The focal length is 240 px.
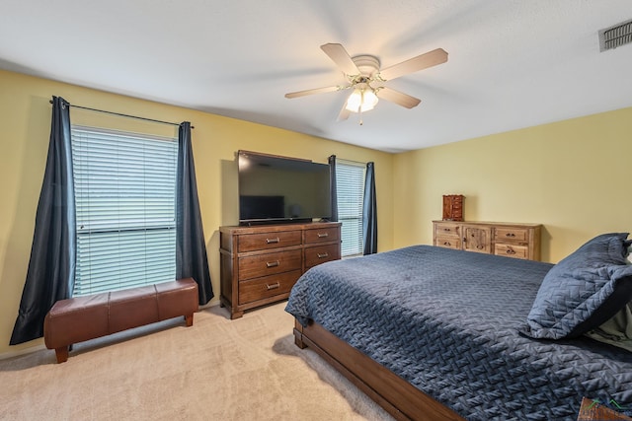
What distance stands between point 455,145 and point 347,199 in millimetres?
2131

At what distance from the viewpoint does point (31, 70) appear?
2.03m

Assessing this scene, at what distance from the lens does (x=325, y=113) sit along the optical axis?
2980 mm

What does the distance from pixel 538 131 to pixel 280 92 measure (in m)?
3.60

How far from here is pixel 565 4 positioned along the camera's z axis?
1.37m

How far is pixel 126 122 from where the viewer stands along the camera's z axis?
253cm

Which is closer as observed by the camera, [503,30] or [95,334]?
[503,30]

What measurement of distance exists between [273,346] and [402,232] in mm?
3820

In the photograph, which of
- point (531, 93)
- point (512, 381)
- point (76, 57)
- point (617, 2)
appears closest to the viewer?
point (512, 381)

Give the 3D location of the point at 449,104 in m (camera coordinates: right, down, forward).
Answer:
(1.49, -1.18, 2.69)

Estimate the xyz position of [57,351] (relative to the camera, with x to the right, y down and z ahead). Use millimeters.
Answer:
(-2080, 1137, 1953)

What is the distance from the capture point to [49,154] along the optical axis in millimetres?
2119

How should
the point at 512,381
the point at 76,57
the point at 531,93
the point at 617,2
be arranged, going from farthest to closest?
the point at 531,93 → the point at 76,57 → the point at 617,2 → the point at 512,381

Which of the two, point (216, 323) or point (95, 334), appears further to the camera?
point (216, 323)

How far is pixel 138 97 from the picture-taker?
256 cm

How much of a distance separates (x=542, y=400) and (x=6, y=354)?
3.64 meters

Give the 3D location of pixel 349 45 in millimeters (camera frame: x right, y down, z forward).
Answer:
(233, -1163, 1710)

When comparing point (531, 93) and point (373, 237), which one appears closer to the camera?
point (531, 93)

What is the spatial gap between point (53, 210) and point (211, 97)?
1753 mm

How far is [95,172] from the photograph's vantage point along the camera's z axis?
7.86 ft

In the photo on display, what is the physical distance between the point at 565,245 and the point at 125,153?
5451 mm

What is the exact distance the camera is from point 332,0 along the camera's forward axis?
134 cm

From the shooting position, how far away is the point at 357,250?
4.78m
